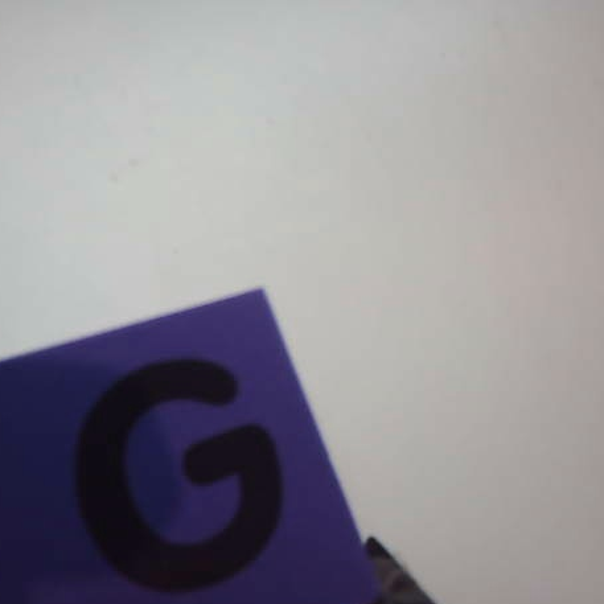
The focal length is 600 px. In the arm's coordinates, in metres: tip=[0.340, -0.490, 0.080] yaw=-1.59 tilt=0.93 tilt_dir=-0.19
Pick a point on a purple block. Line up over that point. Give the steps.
Purple block: at (152, 488)
Going straight down, the gripper lands at: (165, 559)
Offset right in the picture ~ -0.005 m
Offset up in the picture ~ 0.009 m
Picture right, in the arm's axes = (cos(yaw), sin(yaw)) = (cos(-1.59), sin(-1.59)) = (-0.019, -1.000)
Picture up, in the arm's axes = (-sin(yaw), cos(yaw)) = (1.000, -0.019)
Move = offset right * picture right + offset up * picture up = -0.005 * (-0.019, -1.000) + 0.009 * (1.000, -0.019) = (0.009, 0.005) m
Target = tip + move = (0.340, -0.490) + (0.009, 0.005) = (0.349, -0.485) m
Distance to move = sqrt(0.009**2 + 0.005**2) = 0.010 m
Lined up already (within 0.02 m)? 0.010 < 0.02, so yes
